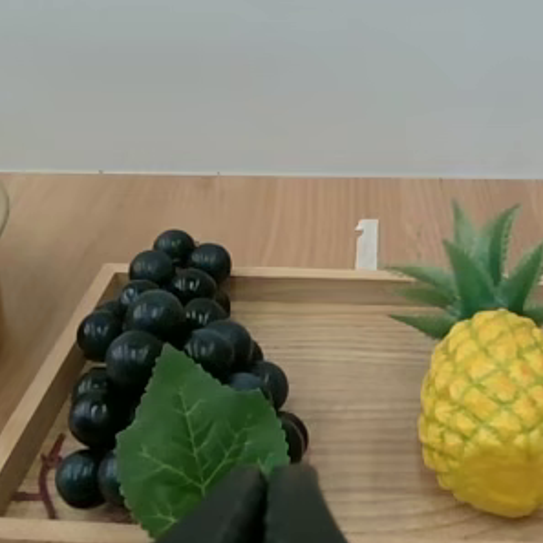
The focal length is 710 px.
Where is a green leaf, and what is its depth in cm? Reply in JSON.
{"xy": [194, 434], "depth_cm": 22.3}
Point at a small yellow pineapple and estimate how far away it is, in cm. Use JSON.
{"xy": [505, 406], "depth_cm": 21.6}
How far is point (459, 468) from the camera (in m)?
0.226
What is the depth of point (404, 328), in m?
0.337
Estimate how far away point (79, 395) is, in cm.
25.7
